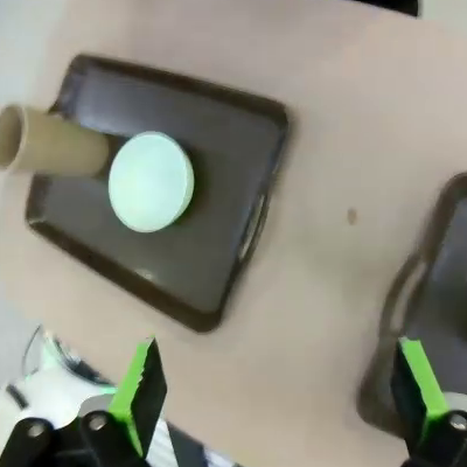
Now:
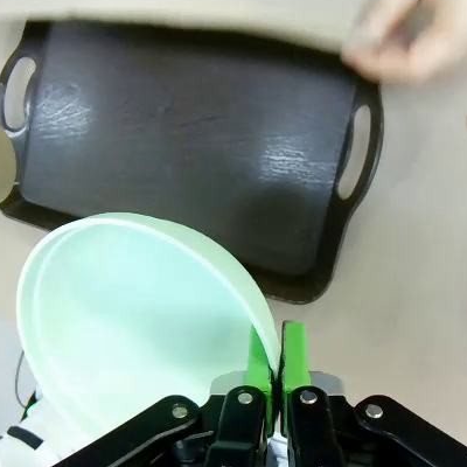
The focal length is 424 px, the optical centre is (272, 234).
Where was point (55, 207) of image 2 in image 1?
[63, 229]
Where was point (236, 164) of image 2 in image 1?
[177, 223]
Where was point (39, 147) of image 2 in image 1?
[59, 180]
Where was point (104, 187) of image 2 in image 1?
[95, 222]
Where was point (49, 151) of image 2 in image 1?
[65, 188]
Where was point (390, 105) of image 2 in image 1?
[289, 194]
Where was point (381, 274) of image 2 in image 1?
[265, 325]
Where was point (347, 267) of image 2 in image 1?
[242, 314]
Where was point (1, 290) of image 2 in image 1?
[21, 280]
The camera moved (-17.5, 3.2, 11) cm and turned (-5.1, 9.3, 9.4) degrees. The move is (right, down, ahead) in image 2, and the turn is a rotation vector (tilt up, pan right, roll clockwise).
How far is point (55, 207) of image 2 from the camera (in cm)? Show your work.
Match in image 1: (63, 229)
Lens distortion: too large to triangulate
Depth: about 43.6 cm
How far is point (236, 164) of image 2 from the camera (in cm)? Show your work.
Match in image 1: (177, 223)
Lens distortion: small
With the camera's turn undone = (177, 223) rotated by (5.1, -9.3, -9.4) degrees = (97, 206)
Disparity in x = 97 - 236 = -139 px
Pixels from centre = 97 - 272 = -175 px
Depth = (focal length * move right - pixels from centre * move ahead) / disparity = (424 * (-17.5) - (-175) * 11) / (-139) = (-7420 - (-1925)) / (-139) = -5495 / (-139) = 39.5 cm
